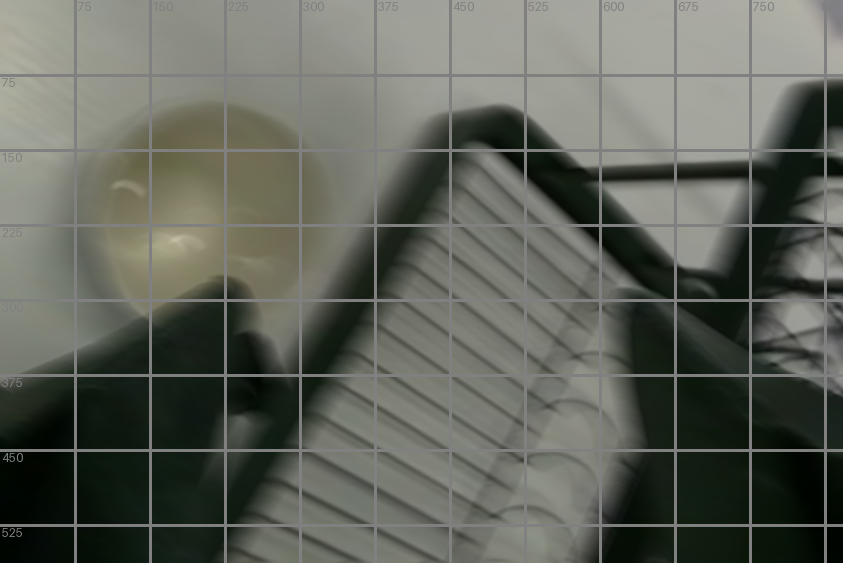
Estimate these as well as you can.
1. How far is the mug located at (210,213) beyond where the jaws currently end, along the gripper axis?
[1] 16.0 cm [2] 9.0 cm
[2]
